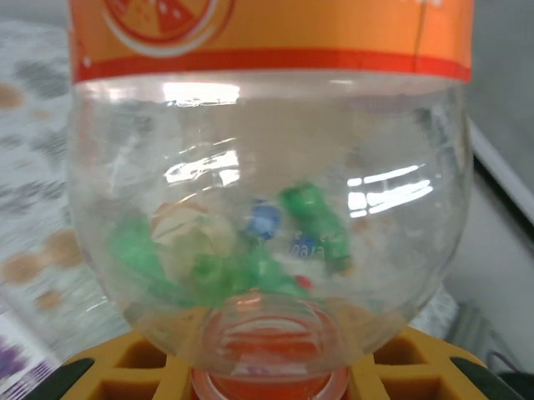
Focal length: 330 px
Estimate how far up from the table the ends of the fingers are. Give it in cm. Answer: The tips are 26.0 centimeters up.
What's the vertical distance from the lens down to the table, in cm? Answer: The camera is at 33.8 centimeters.
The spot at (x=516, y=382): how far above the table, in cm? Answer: Its height is 12.7 centimeters.
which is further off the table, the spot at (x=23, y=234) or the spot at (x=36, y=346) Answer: It's the spot at (x=36, y=346).
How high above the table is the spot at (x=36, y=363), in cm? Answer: Its height is 4.2 centimeters.
